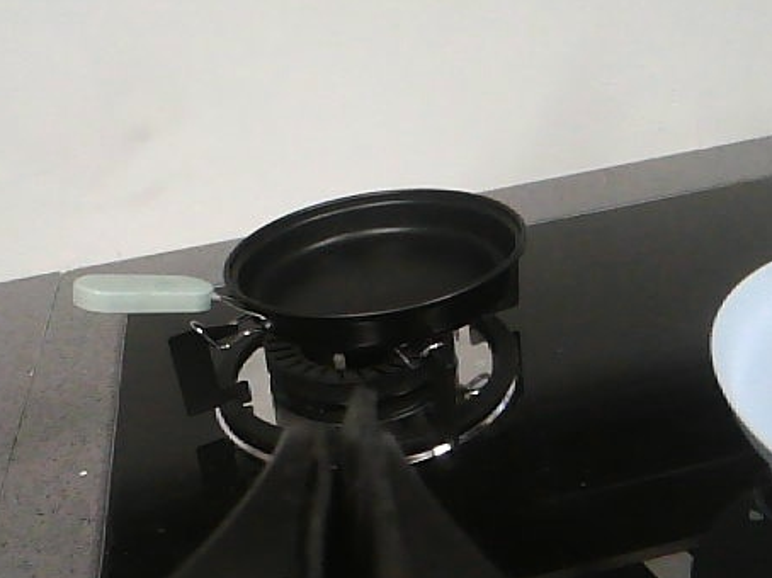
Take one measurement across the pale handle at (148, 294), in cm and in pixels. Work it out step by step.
True span ~ 6.3 cm
Opposite edges: (73, 294), (213, 294)
Span in the image = 213 - 73 = 140 px
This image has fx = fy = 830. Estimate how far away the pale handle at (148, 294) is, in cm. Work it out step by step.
Depth = focal length * true span / span in the image = 830 * 6.3 / 140 = 37.4 cm
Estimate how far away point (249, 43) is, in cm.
66.1
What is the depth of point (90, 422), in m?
0.50
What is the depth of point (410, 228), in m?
0.52
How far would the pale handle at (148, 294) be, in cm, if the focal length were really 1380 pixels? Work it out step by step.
Depth = focal length * true span / span in the image = 1380 * 6.3 / 140 = 62.1 cm
